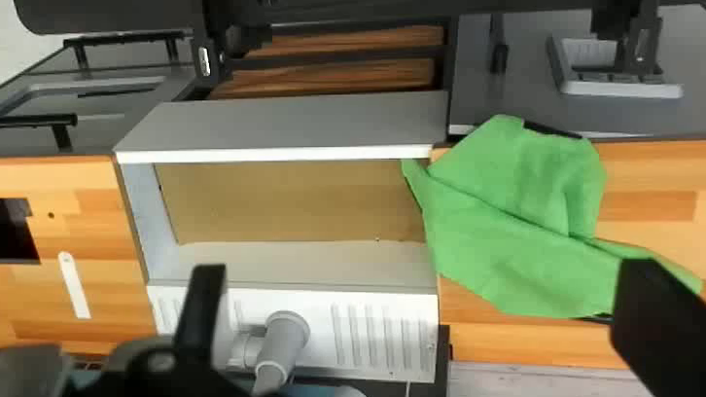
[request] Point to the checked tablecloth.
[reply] not in the image
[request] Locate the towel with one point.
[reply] (517, 229)
